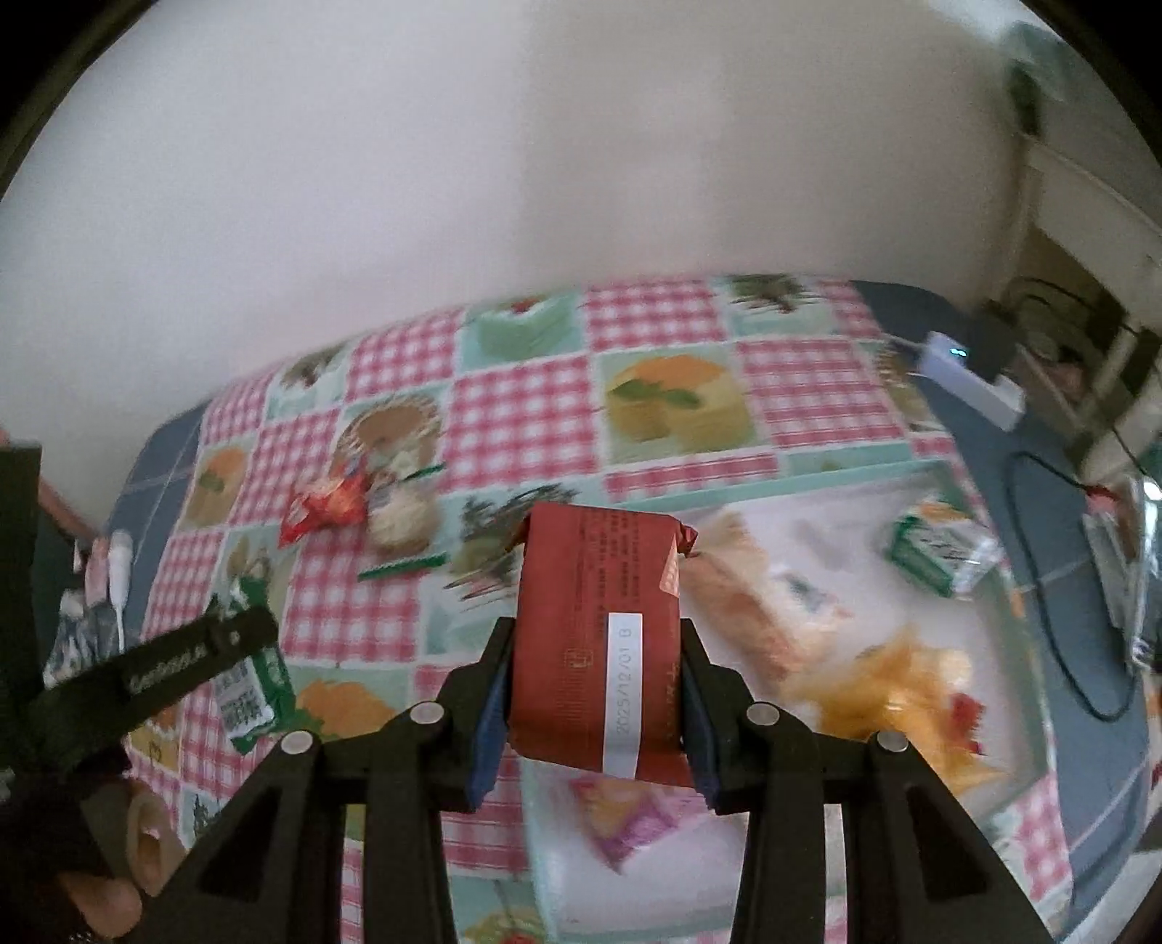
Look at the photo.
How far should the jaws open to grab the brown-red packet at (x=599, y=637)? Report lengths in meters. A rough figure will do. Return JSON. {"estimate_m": 0.04}
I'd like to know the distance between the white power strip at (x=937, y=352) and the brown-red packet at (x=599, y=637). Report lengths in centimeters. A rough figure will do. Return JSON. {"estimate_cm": 41}
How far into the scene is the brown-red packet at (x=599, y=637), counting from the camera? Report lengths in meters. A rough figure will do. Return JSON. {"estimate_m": 0.10}
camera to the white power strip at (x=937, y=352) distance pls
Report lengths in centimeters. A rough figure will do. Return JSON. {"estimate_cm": 30}
